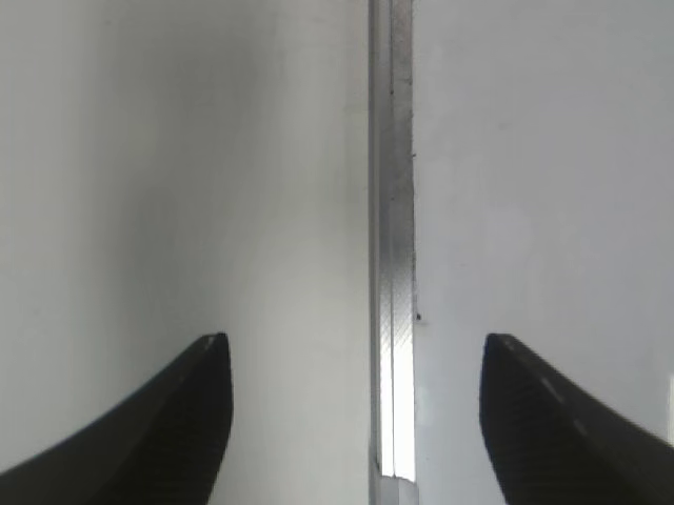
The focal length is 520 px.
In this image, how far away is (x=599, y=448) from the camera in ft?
0.242

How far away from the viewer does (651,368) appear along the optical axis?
269 millimetres

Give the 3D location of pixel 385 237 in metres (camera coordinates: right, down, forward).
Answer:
(0.025, 0.001, 0.262)

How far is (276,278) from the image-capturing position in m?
0.261

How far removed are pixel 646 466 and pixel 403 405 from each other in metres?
0.198

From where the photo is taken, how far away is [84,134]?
0.838 feet

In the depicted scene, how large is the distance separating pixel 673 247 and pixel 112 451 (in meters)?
0.284

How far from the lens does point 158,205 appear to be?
0.258 meters

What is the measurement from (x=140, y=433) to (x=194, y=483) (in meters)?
0.024

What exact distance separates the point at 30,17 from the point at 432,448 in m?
0.291

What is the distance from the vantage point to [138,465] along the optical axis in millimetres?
72

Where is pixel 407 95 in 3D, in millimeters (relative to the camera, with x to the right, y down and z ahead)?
(35, -71, 261)

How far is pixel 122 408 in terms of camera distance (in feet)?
0.284

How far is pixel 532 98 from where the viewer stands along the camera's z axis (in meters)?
0.264

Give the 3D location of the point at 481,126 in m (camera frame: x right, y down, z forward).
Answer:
(0.073, -0.055, 0.263)

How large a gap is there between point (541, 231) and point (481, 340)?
0.063m

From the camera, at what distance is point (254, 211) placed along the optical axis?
26.0cm
